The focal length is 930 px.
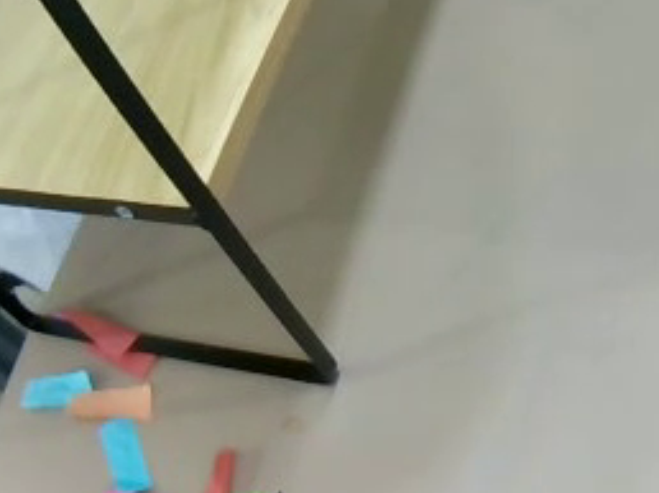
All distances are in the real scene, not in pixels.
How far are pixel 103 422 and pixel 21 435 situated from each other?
0.186ft

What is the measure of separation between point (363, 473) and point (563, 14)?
1.001ft

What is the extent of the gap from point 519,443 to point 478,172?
0.159 meters

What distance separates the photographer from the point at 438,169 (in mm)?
517

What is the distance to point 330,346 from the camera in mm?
481

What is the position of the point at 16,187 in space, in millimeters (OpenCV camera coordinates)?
(-134, -24, 380)

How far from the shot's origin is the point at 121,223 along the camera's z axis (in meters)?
0.574

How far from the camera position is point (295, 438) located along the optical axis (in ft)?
1.508

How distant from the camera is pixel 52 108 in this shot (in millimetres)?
399

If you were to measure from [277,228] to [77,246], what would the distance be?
137 mm

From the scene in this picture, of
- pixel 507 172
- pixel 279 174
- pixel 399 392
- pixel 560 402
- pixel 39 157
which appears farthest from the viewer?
pixel 279 174

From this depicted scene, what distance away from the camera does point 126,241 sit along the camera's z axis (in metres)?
0.564

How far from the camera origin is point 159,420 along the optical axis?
1.609ft

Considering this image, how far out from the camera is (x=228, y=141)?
1.169 ft

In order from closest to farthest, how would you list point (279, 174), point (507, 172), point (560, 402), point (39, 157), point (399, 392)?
1. point (39, 157)
2. point (560, 402)
3. point (399, 392)
4. point (507, 172)
5. point (279, 174)

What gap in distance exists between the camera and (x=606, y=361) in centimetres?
42.7

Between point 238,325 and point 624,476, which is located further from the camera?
point 238,325

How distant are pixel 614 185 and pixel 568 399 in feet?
0.407

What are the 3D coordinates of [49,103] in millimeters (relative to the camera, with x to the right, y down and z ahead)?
(-126, -62, 401)

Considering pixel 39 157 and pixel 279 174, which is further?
pixel 279 174

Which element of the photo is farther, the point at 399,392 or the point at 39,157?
the point at 399,392

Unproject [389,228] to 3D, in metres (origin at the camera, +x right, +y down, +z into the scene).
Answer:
(0.033, -0.010, 0.507)

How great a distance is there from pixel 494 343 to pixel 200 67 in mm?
196
